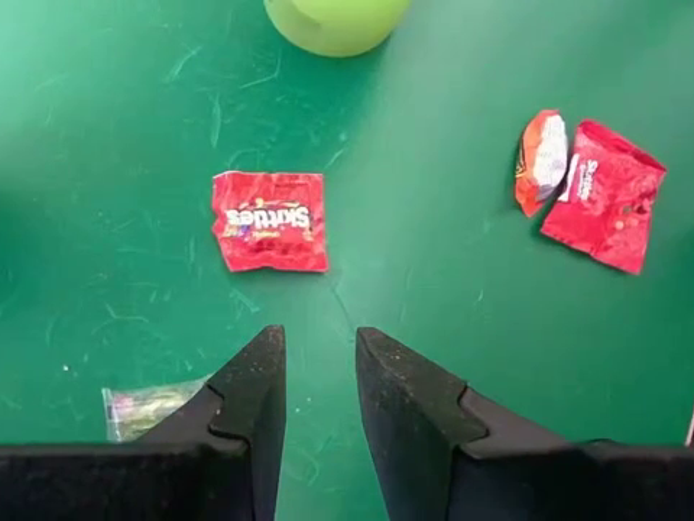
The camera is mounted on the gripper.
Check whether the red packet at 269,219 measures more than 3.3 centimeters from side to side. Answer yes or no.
yes

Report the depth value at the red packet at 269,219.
323 millimeters

